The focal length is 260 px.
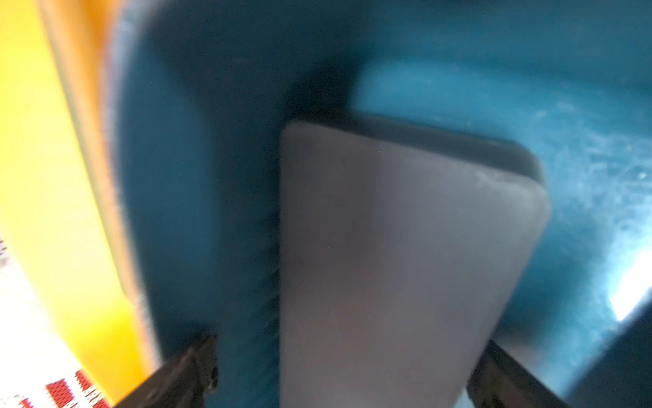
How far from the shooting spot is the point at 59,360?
25.1 centimetres

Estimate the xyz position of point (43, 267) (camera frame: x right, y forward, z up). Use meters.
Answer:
(-0.191, 0.189, -0.040)

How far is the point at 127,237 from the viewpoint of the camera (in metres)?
0.063

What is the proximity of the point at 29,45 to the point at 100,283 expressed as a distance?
0.154 meters

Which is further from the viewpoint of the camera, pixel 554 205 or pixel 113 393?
pixel 113 393

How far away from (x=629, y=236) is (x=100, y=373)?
284 mm

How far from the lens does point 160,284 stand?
0.073 meters

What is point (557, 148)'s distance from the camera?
6.2cm

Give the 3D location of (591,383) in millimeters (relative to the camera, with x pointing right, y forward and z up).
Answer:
(81, 77, -51)

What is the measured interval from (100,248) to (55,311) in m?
0.047

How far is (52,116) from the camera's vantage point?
16.1 centimetres

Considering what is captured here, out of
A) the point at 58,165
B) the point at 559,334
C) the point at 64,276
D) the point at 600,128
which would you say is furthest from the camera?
the point at 64,276

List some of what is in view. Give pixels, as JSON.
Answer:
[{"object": "dark blue plastic tub", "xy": [202, 172]}, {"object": "black case", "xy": [398, 253]}]

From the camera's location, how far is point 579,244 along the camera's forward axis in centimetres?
6.7

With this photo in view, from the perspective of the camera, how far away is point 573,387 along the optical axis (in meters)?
0.080

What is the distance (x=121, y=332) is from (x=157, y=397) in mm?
183

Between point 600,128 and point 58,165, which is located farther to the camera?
point 58,165

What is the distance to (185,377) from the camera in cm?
8.2
